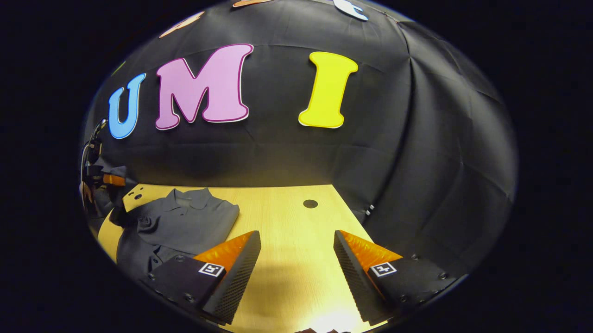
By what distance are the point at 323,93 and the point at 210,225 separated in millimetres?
571

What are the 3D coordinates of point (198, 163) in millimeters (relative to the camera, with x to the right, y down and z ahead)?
(-379, -29, 484)

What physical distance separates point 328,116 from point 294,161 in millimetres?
228

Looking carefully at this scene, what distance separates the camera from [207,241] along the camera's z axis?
26.8 centimetres

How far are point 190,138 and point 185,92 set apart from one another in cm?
18.7

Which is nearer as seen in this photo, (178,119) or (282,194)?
(178,119)

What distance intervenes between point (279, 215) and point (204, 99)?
48.0 centimetres

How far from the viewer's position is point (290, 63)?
0.332 meters

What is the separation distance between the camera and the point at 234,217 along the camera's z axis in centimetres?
39.8

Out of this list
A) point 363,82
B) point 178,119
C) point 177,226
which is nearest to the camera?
point 177,226

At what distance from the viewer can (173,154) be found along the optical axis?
0.427 meters

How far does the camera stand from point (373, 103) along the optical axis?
1.500 ft

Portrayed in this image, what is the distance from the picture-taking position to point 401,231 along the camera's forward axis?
18.70 inches

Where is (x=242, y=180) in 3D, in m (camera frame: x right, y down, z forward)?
(-0.225, 0.047, 0.575)

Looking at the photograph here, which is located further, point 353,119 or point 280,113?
point 353,119

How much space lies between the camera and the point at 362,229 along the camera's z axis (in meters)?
0.394

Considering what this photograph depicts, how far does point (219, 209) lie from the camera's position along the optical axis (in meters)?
0.428

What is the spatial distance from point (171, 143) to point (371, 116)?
2.530ft

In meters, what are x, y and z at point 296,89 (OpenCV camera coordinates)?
(-0.002, -0.280, 0.392)

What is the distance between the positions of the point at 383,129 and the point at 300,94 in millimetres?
382

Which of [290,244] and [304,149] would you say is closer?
[290,244]

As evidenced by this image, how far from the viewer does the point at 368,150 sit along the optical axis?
581mm

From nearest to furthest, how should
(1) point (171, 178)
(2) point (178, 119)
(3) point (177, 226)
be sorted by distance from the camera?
(3) point (177, 226) → (2) point (178, 119) → (1) point (171, 178)
